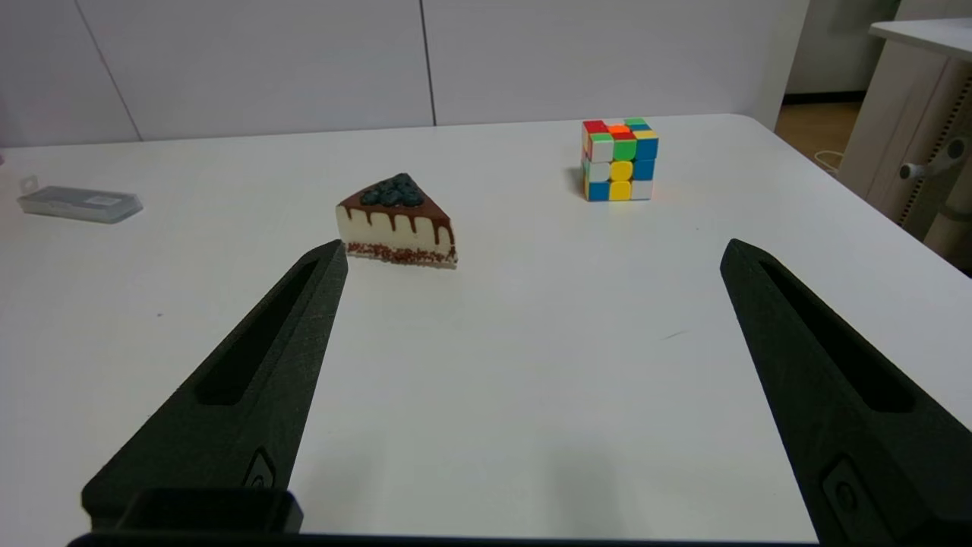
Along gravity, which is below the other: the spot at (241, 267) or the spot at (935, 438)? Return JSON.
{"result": "spot at (241, 267)"}

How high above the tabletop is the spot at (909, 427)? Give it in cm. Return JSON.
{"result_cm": 14.8}

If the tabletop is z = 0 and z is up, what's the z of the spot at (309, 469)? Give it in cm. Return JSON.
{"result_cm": 0.0}

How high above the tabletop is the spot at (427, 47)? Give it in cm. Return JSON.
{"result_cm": 9.7}

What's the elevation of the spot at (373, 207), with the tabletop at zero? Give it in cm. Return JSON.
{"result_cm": 4.5}

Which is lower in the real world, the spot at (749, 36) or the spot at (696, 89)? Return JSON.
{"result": "spot at (696, 89)"}

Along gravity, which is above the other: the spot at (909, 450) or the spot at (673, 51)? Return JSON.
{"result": "spot at (909, 450)"}

